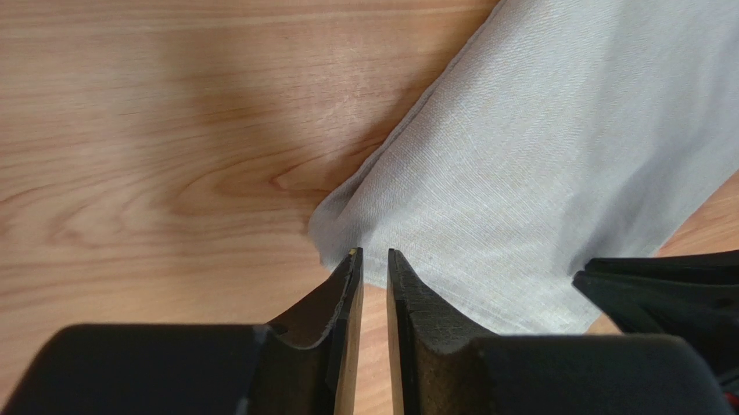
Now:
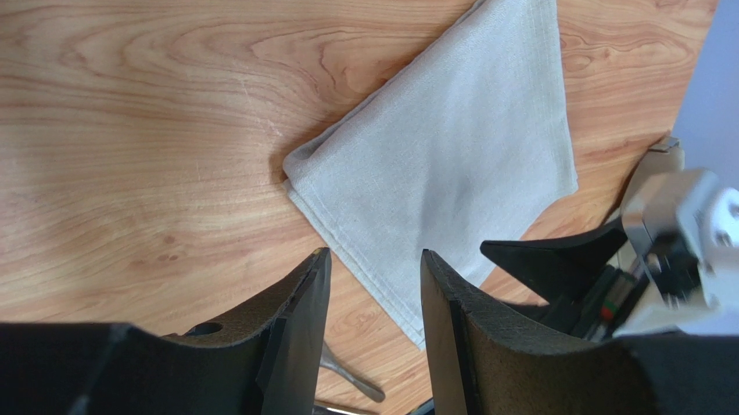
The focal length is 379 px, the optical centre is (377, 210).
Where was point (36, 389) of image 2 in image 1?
on the gripper
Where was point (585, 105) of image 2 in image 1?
out of view
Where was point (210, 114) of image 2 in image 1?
[231, 259]
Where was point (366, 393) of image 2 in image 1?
out of view
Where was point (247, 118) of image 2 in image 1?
[276, 255]
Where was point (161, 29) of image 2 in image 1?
[161, 185]
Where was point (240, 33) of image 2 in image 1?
[260, 168]
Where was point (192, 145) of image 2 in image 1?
[213, 293]
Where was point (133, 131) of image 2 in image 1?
[144, 291]
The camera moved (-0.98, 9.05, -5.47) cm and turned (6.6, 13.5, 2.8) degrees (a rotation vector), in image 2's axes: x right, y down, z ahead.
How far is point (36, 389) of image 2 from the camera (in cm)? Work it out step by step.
In image 1: it moves with the camera, so can't triangulate
Depth by eye: about 3.0 cm
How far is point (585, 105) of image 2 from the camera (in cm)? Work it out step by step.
In image 1: out of view, so can't triangulate
Depth by eye: about 39.8 cm
